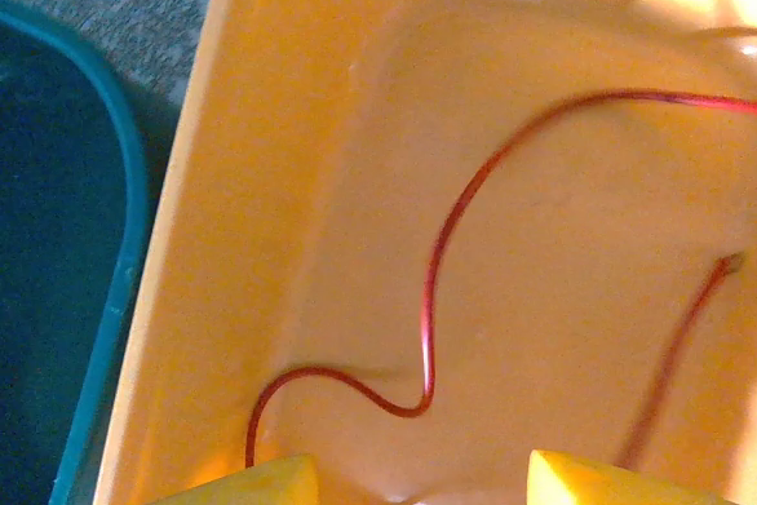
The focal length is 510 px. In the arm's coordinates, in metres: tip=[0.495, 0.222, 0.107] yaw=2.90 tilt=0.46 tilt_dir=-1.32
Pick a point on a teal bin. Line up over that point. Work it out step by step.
Teal bin: pixel (75, 204)
Spot straight below the gripper: (475, 380)
Gap right in the picture: about -0.162 m
Gap up in the picture: about 0.068 m
Picture right, in the arm's axes = (cos(yaw), sin(yaw)) = (cos(2.90), sin(2.90)) = (-0.971, 0.239)
Picture up, in the arm's axes = (-sin(yaw), cos(yaw)) = (-0.239, -0.971)
Move = gap right * picture right + gap up * picture up = -0.162 * (-0.971, 0.239) + 0.068 * (-0.239, -0.971) = (0.141, -0.105) m
Goal = tip + move = (0.495, 0.222) + (0.141, -0.105) = (0.636, 0.117) m
Distance to move = sqrt(0.141^2 + (-0.105)^2) = 0.176 m
Lined up before moving (within 0.02 m)? 0.176 >= 0.02, so no
